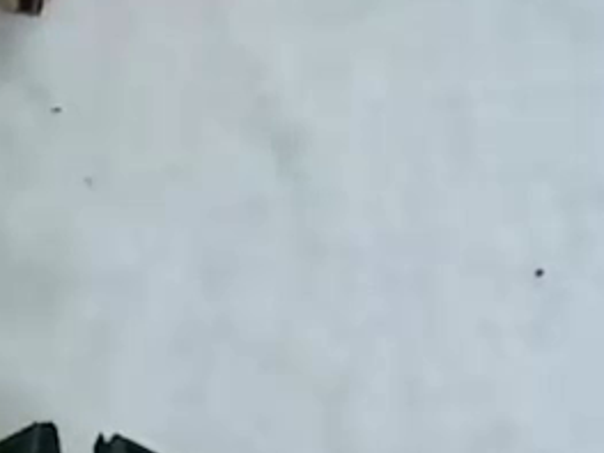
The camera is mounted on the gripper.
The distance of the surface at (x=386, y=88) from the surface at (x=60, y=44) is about 5.2 cm.
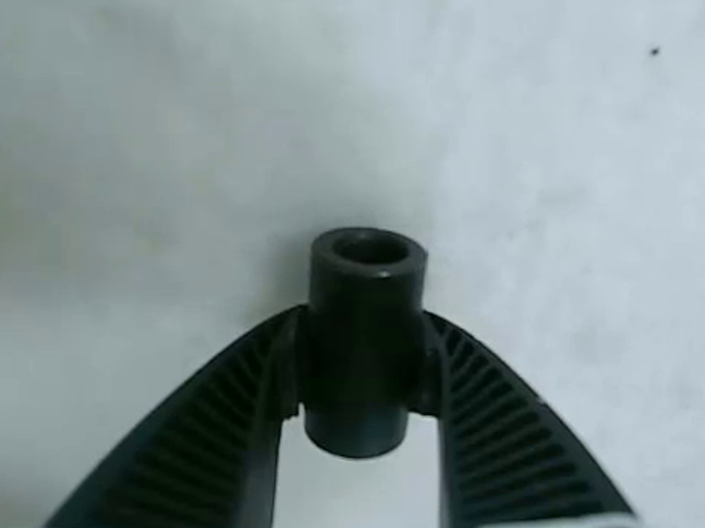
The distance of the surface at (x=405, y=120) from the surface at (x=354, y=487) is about 8.8 cm.
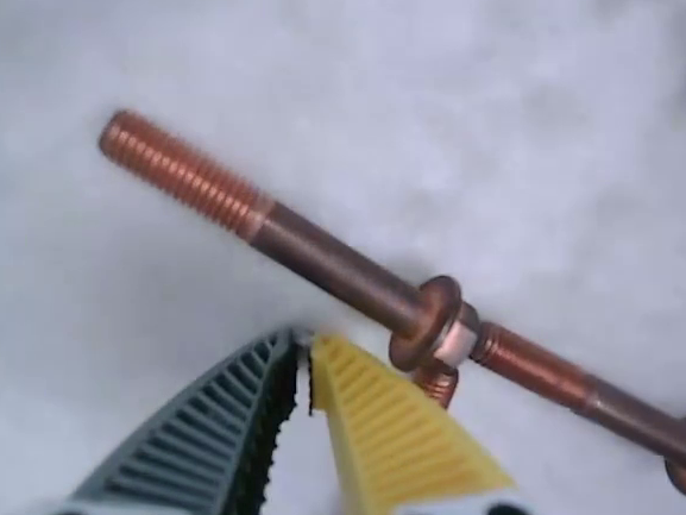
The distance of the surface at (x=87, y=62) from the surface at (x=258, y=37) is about 3.5 cm.
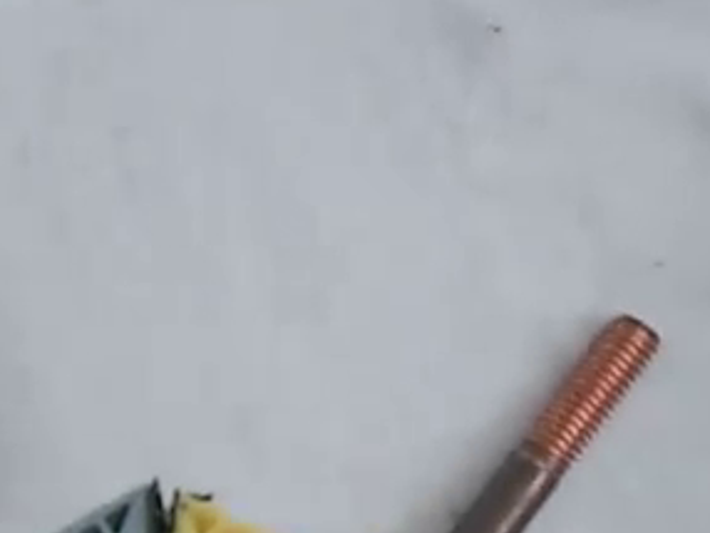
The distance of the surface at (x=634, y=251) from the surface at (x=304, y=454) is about 7.1 cm.
